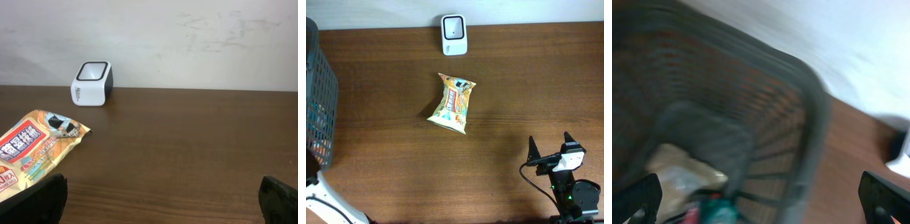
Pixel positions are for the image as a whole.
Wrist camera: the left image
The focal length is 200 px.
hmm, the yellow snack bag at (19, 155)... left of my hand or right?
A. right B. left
B
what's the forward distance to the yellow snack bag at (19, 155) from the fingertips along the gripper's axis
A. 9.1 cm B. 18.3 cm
B
